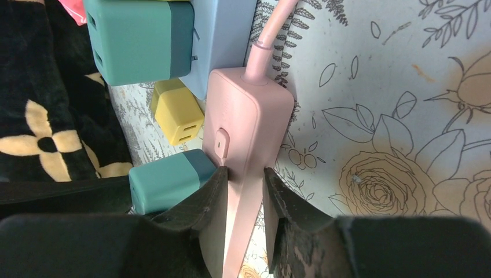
Compared with the yellow plug at <174, 107>, does the small teal cube-shaped plug at <140, 29> need the focus ring turned more toward infinity?
[A] no
[B] yes
A
With scissors working up from the picture's bottom, which of the yellow plug at <174, 107> or the lighter teal plug at <168, 179> do they reach first?
[A] the lighter teal plug
[B] the yellow plug
A
If a marble started at the lighter teal plug at <168, 179> and rolled straight toward the left edge of the photo, would it cross the photo's centre line?
[A] no
[B] yes
A
